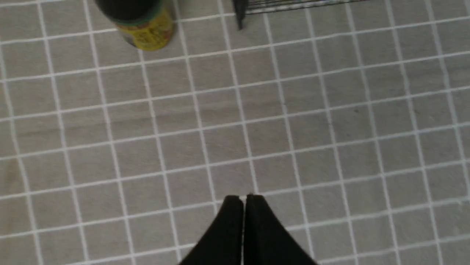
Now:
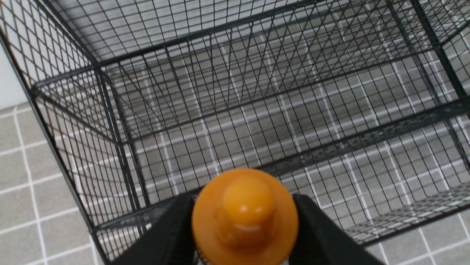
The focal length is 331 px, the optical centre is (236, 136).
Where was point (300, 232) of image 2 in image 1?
on the gripper
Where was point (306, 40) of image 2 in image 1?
out of view
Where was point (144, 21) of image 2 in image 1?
out of view
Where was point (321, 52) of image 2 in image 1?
out of view
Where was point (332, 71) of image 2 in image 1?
out of view
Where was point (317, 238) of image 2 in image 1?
on the gripper
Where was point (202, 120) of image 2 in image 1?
out of view
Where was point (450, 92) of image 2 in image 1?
out of view
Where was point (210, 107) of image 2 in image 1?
out of view
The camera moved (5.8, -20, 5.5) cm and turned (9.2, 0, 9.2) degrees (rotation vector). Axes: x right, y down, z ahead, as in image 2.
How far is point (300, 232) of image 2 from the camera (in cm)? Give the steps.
In image 1: it moves with the camera, so can't triangulate
Estimated depth ≈ 10.1 cm
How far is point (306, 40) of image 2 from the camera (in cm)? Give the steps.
In image 1: out of view, so can't triangulate
Estimated depth ≈ 40.5 cm
